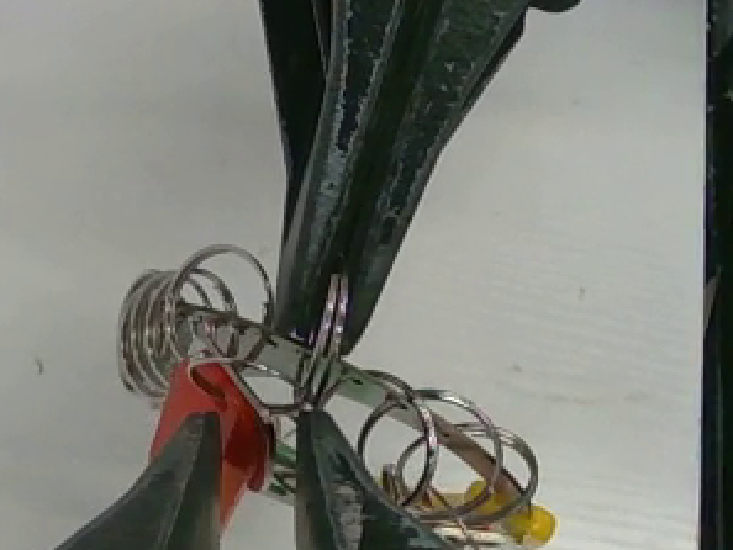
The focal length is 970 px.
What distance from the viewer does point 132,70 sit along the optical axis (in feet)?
1.257

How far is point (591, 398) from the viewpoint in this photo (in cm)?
34.1

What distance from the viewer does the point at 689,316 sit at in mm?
359

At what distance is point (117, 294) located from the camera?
339mm

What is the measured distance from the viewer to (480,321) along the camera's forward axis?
1.144 feet

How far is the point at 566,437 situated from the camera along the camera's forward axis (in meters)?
0.333

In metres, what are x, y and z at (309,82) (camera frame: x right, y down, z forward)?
(-0.010, -0.032, 0.164)

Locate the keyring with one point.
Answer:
[183,311]

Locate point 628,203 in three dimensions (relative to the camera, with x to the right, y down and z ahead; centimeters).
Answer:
(9.8, -2.7, 37.8)

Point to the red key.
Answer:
(183, 400)

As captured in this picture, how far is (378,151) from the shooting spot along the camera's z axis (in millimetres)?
132

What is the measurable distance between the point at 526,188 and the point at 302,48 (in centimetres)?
22.2

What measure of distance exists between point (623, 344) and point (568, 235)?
4.6 centimetres

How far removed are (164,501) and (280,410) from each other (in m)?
0.049

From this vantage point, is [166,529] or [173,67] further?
[173,67]

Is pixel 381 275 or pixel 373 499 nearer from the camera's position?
pixel 373 499

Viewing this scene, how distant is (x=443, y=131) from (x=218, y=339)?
52 millimetres

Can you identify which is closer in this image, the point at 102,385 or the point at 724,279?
the point at 102,385

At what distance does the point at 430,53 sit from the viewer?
127 millimetres
